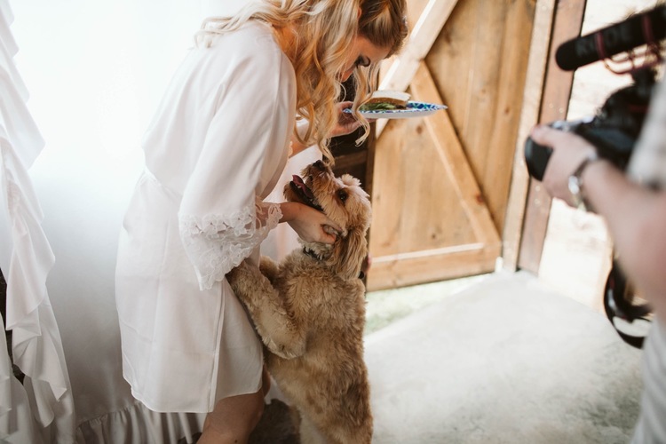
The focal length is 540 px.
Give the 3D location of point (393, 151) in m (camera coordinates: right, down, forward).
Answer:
(0.36, -0.42, 3.26)

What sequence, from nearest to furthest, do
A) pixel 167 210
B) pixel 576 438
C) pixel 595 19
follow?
pixel 167 210 → pixel 576 438 → pixel 595 19

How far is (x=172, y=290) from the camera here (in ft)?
5.10

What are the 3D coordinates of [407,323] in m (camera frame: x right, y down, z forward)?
(0.44, 0.60, 3.21)

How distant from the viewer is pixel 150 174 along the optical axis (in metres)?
1.62

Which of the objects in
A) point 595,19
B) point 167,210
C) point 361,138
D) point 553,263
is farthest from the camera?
point 553,263

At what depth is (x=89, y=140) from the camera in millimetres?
1768

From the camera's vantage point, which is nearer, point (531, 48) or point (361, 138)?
point (361, 138)

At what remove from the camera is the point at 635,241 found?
73 cm

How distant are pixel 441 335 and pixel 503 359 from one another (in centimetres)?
36

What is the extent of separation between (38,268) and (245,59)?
34.1 inches

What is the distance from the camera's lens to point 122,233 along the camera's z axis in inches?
66.9

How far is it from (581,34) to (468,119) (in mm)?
766

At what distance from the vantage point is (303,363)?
184 centimetres

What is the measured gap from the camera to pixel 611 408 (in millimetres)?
2596

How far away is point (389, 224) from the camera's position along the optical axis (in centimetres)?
341

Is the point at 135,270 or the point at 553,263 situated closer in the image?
the point at 135,270

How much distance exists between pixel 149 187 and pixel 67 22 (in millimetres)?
558

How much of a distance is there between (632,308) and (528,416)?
1637mm

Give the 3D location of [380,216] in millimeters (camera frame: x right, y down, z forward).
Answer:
(294, -36, 3363)

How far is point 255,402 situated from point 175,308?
0.49 m

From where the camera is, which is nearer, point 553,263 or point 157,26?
point 157,26

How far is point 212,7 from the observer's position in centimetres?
187
